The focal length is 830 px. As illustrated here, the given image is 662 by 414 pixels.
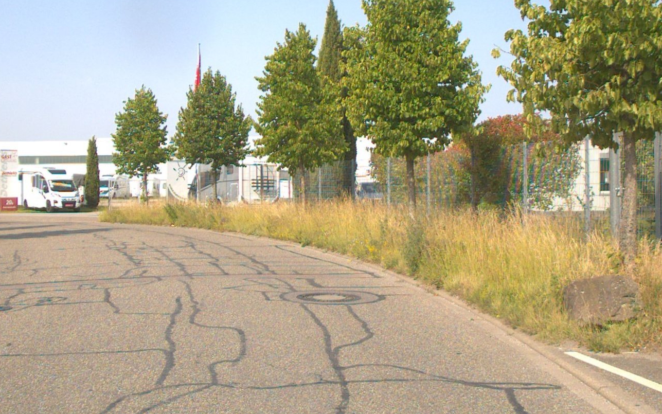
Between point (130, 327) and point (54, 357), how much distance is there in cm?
139

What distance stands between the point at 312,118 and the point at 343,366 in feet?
56.2

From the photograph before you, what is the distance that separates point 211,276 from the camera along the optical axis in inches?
520

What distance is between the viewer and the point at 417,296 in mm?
11014

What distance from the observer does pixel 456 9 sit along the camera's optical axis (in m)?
16.2

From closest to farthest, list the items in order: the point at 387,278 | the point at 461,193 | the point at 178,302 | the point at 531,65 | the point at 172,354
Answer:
the point at 172,354, the point at 531,65, the point at 178,302, the point at 387,278, the point at 461,193

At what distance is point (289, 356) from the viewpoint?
7.19m

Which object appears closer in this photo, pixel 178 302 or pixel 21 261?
pixel 178 302

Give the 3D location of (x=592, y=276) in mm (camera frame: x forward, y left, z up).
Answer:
(8781, -2714, -692)

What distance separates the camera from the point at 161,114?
122ft

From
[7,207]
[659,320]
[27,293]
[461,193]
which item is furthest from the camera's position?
[7,207]

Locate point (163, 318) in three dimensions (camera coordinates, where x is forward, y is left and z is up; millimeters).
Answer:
(9197, 1859, -1175)

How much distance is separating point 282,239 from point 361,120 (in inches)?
262

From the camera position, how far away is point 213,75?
30831 mm

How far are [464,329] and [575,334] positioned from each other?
124 centimetres

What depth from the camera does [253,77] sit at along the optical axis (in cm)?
2400

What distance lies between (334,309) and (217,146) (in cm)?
2102

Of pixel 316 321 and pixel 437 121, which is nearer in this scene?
pixel 316 321

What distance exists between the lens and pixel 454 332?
27.9 ft

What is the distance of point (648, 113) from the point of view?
27.1 feet

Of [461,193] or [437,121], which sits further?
[461,193]

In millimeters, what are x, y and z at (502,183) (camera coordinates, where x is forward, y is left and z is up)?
(19015, -3881, 514)

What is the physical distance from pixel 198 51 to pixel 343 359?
33790 mm
